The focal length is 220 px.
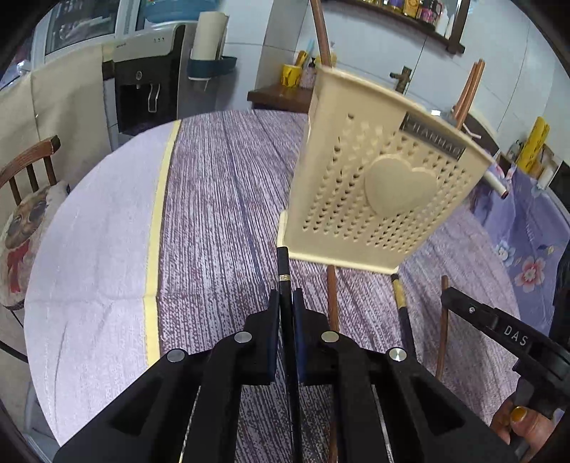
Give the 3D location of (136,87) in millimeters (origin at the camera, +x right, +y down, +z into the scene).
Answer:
(-511, -522, 478)

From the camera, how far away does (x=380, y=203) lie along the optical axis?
5.59 inches

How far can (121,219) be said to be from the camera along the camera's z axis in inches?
7.04

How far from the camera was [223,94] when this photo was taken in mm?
698

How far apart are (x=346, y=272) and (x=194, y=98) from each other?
0.735 m

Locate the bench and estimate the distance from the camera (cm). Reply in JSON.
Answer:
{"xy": [221, 199], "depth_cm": 22.8}

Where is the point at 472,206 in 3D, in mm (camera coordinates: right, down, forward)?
(677, -117, 570)

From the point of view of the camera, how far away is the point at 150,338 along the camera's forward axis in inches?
4.81

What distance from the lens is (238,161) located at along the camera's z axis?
11.06 inches

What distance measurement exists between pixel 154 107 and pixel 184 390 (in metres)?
0.788

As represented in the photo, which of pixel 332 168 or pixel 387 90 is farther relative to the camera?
pixel 332 168

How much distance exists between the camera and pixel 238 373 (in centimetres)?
5.8

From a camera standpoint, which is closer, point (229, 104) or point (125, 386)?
point (125, 386)

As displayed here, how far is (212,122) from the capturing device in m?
0.364

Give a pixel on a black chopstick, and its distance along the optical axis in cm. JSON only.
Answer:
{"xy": [284, 265], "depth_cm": 13.2}

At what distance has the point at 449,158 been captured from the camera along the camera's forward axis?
0.105 metres

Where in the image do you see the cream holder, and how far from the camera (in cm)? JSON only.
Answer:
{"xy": [378, 188], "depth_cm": 13.2}

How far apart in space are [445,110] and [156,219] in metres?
1.268

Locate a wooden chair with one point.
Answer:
(28, 167)

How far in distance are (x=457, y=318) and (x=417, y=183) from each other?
186 millimetres

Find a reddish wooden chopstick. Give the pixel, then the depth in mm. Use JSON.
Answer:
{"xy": [332, 295], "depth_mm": 178}
